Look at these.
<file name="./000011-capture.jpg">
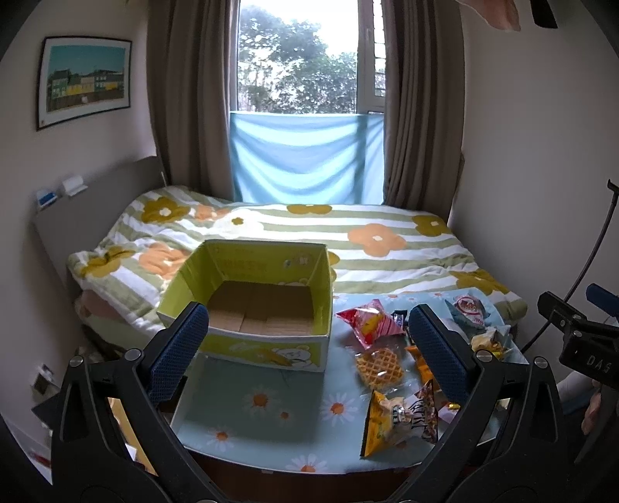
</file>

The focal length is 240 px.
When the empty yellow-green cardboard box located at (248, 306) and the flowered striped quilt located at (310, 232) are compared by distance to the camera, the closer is the empty yellow-green cardboard box.
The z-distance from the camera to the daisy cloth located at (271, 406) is 33.6 cm.
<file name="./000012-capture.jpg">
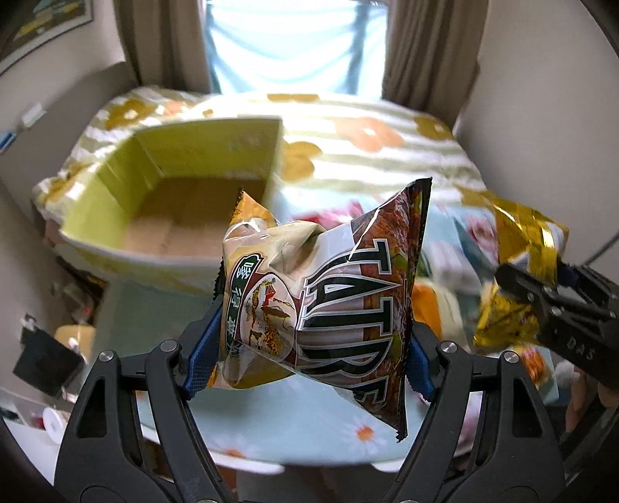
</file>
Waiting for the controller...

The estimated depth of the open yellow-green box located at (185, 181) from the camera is 42.8 cm.
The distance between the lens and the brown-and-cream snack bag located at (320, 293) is 7.7 cm.
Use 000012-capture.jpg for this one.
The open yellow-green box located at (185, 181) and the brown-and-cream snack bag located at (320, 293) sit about 45.6 cm from each other.
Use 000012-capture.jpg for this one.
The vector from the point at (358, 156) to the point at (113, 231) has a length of 80.5 cm.
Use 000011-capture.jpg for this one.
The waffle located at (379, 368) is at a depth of 38.2 cm.
